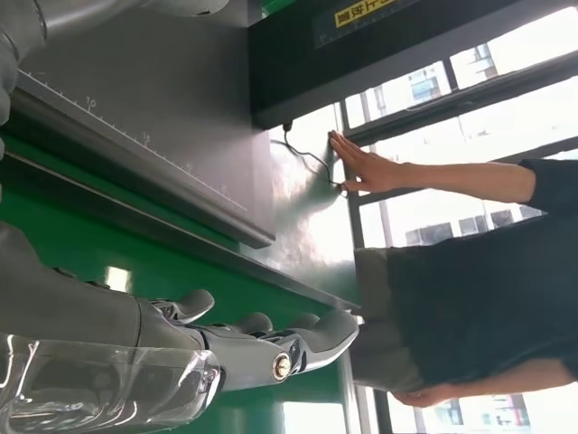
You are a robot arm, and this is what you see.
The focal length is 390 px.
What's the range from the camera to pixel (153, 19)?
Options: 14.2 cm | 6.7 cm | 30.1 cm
30.1 cm

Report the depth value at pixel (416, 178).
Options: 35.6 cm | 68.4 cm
68.4 cm

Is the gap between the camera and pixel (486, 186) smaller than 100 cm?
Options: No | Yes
Yes

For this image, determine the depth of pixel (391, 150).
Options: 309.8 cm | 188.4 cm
188.4 cm

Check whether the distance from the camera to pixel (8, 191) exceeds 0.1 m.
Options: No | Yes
Yes

